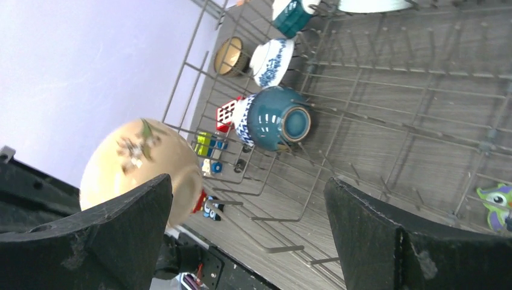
The physical width of the dark teal bowl seen at x=278, y=114 comes out to 110 mm.
From the lens, the dark teal bowl seen at x=278, y=114 is about 433 mm away.
